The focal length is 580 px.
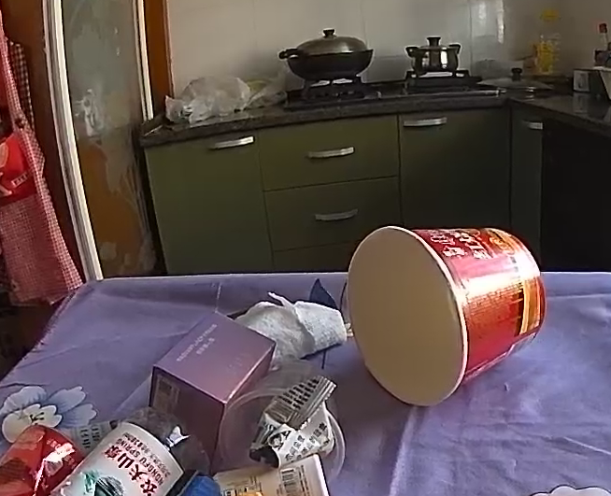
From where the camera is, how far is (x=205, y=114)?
2.148 m

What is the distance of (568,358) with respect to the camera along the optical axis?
364mm

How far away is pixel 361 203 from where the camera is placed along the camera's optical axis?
205.8 centimetres

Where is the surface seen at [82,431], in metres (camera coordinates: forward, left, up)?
(0.374, 0.163, -0.121)

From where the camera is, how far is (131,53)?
6.281 feet

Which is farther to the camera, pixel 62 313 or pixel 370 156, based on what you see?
pixel 370 156

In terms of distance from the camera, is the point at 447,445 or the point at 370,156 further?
the point at 370,156

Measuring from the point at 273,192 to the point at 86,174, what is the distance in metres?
0.750

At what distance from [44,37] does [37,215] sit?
441 millimetres

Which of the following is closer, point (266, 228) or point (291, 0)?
point (266, 228)

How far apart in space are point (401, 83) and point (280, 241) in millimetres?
753

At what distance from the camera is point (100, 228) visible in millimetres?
1569

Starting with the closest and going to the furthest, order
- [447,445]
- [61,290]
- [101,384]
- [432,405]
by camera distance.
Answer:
[447,445] < [432,405] < [101,384] < [61,290]

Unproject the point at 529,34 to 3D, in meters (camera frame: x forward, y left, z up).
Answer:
(2.323, -0.940, 0.986)

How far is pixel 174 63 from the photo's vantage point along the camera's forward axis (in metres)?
2.404

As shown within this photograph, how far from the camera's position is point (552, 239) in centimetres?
164.5

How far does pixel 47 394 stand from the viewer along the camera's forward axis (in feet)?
1.440

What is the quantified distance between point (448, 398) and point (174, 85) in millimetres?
2334

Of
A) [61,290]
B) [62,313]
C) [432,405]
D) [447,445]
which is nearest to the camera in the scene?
[447,445]

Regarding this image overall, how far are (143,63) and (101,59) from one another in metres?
0.414

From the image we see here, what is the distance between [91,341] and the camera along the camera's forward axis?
0.528 meters

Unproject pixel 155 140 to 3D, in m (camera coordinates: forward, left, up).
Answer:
(2.004, 0.547, 0.386)

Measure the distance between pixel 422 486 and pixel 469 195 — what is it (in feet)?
6.118
